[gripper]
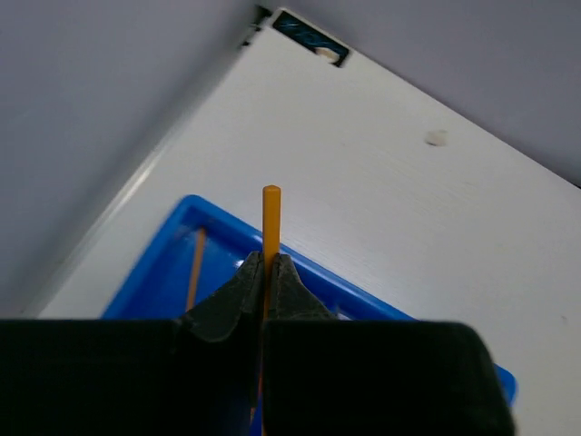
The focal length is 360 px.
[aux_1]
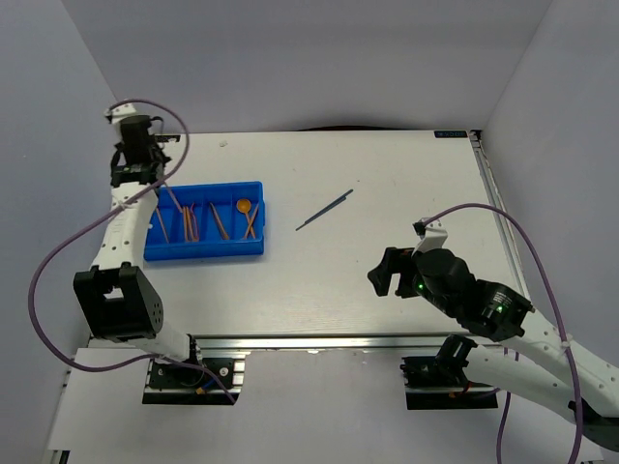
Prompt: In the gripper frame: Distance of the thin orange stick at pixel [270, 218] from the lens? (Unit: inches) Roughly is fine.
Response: 5

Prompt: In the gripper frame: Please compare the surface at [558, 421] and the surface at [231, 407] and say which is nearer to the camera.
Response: surface at [231, 407]

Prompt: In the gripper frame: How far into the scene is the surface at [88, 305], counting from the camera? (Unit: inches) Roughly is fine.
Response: 15

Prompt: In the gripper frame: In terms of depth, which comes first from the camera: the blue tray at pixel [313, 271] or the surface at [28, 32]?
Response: surface at [28, 32]

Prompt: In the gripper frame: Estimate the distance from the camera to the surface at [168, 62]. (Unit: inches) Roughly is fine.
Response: 15

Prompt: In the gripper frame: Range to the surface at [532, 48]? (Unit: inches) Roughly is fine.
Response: 14

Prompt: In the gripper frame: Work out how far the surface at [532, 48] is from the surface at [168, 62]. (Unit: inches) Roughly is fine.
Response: 15

